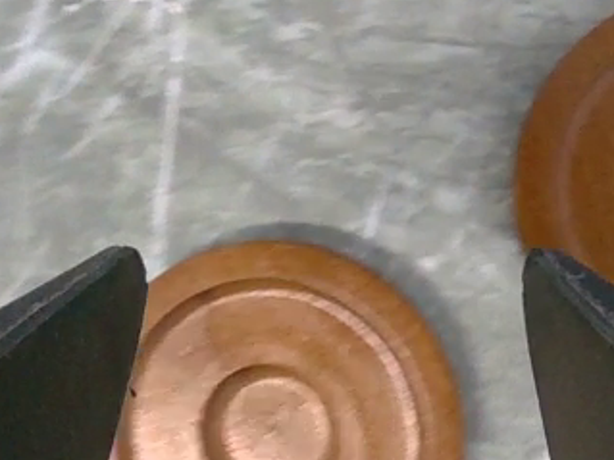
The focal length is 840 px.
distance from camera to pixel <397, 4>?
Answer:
0.24 m
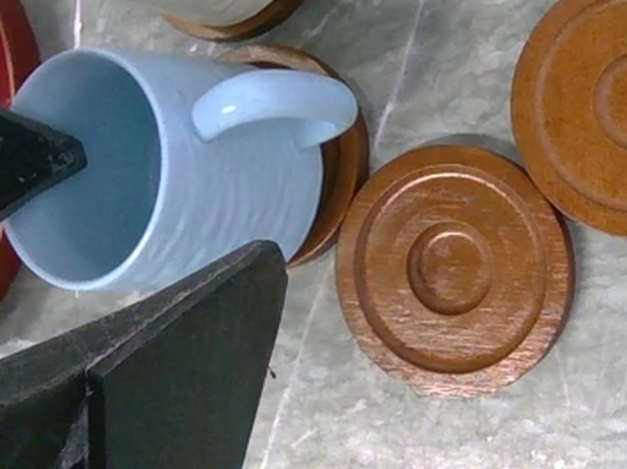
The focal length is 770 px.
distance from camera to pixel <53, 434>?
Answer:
0.08 m
